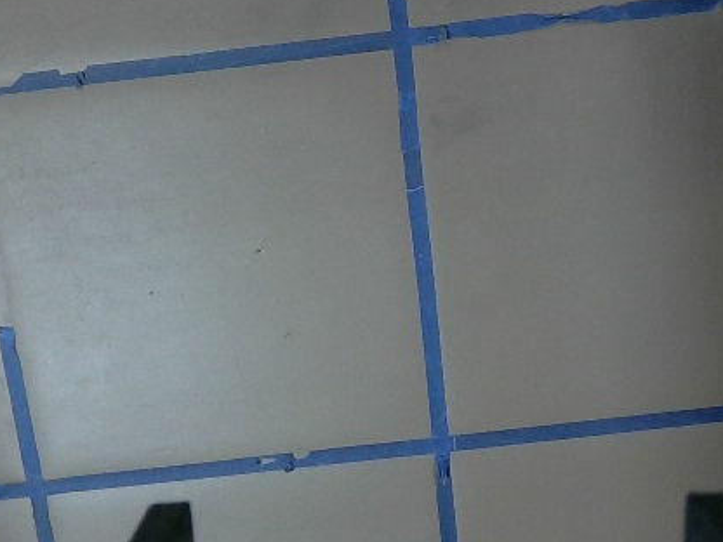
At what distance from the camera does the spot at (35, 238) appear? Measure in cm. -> about 46.6 cm
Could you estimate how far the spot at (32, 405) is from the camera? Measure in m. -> about 0.488 m
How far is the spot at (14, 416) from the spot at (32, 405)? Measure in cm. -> about 1.3 cm
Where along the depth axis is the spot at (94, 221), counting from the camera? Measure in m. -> about 0.463 m
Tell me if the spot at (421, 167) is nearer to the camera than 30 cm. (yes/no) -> no
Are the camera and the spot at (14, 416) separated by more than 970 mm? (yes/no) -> no
